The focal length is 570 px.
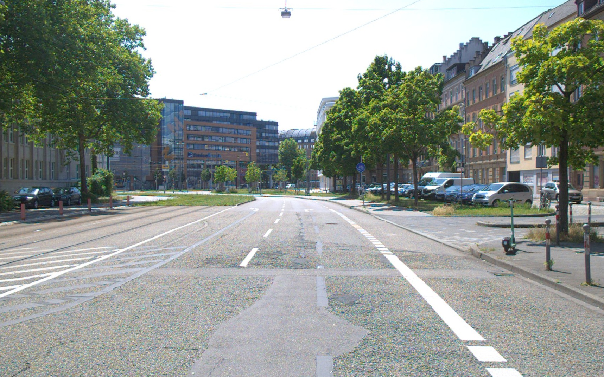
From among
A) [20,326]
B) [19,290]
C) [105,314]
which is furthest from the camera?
[19,290]

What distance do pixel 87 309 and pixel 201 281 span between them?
222 centimetres

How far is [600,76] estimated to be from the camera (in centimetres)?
1521

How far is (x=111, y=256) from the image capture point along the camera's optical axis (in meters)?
12.1

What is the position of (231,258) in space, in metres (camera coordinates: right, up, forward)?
(-1.44, -1.39, 11.78)

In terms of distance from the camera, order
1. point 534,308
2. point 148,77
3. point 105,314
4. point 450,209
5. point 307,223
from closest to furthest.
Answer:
point 105,314 → point 534,308 → point 307,223 → point 450,209 → point 148,77

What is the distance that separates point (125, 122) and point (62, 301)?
44188 millimetres

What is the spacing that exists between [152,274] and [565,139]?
1132 cm

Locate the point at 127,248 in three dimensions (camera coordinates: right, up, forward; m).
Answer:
(-4.13, -1.35, 13.59)

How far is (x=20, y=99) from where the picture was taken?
41.3 m

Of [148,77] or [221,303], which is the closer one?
[221,303]

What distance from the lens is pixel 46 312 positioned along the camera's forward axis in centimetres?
677

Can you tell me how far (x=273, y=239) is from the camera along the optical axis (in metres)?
15.6

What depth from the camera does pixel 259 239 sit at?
51.0 feet

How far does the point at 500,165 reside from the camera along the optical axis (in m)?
65.5

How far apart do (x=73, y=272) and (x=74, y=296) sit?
2.35m

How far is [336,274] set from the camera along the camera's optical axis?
32.4ft

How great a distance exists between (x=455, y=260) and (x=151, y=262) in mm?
6279

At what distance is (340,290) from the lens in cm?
837

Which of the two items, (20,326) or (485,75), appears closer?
(20,326)

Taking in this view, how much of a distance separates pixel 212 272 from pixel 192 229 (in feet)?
29.9

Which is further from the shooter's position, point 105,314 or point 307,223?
point 307,223

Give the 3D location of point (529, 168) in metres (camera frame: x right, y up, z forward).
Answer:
(23.46, 1.97, 57.90)
